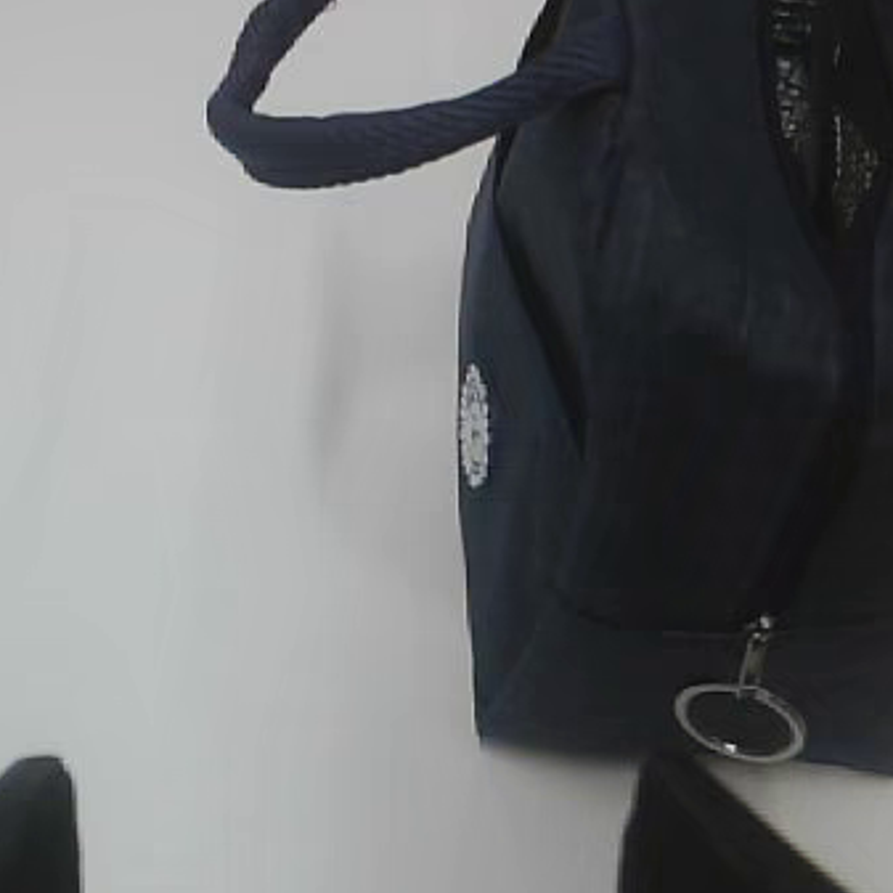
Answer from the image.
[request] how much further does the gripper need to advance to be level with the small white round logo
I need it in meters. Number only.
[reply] 0.234
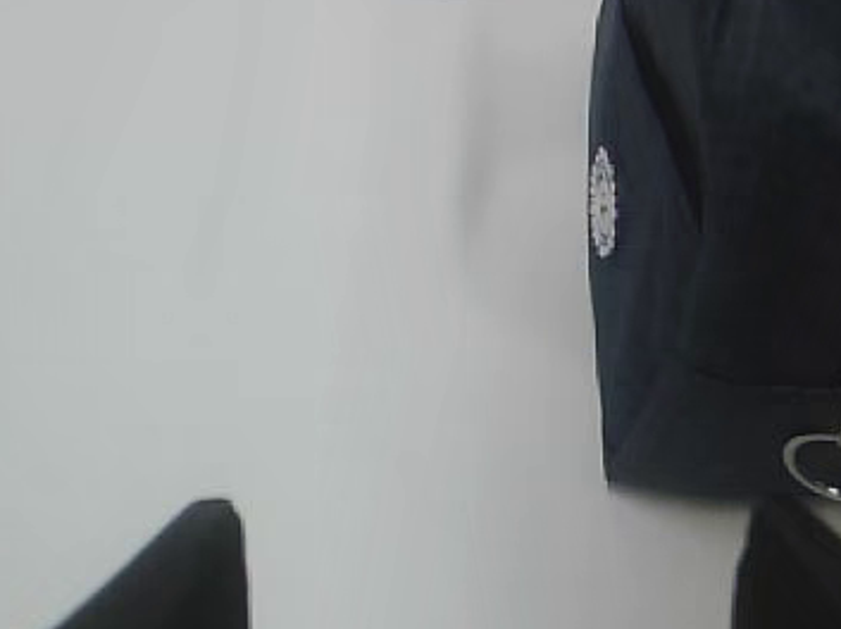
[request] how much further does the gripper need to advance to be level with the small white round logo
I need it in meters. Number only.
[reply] 0.238
